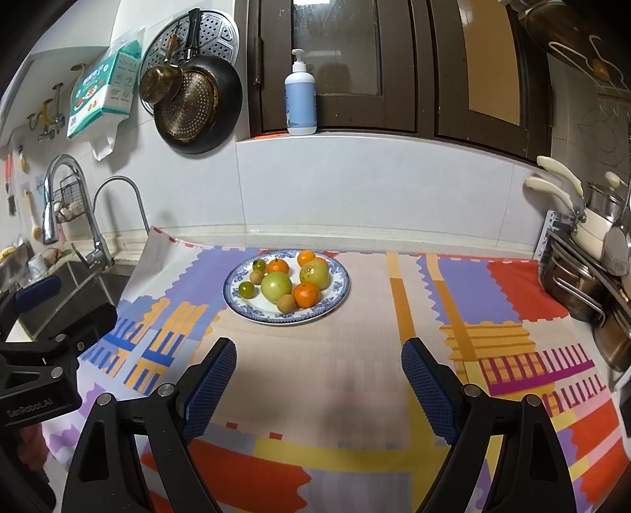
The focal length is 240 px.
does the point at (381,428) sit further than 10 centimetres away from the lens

Yep

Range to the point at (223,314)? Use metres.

0.369 metres

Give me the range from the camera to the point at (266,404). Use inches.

9.5 inches

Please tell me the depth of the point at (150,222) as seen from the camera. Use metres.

0.562 metres

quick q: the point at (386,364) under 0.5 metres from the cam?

Yep

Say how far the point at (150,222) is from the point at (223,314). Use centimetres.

43.1 centimetres

